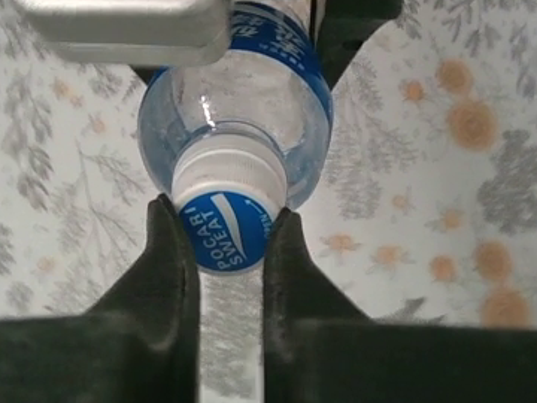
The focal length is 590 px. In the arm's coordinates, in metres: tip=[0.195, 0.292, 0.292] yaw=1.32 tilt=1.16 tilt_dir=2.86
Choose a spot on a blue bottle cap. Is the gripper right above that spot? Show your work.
Blue bottle cap: at (228, 235)
Spot straight below the gripper: (211, 283)
Gap right in the picture ≈ -0.004 m
Gap up in the picture ≈ -0.007 m (as if seen from straight overhead; perspective puts the point's pixel above the landing spot)
Picture right, in the arm's axes = (cos(yaw), sin(yaw)) = (cos(1.32), sin(1.32)) = (0.248, 0.969)
Picture up, in the arm's axes = (-sin(yaw), cos(yaw)) = (-0.969, 0.248)
Move = gap right × picture right + gap up × picture up = -0.004 × (0.248, 0.969) + (-0.007) × (-0.969, 0.248) = (0.006, -0.006) m
Goal = tip + move = (0.195, 0.292) + (0.006, -0.006) = (0.201, 0.286) m
Distance to move = √(0.006² + (-0.006)²) = 0.008 m
Lined up (within 0.02 m)? 0.008 < 0.02, so yes
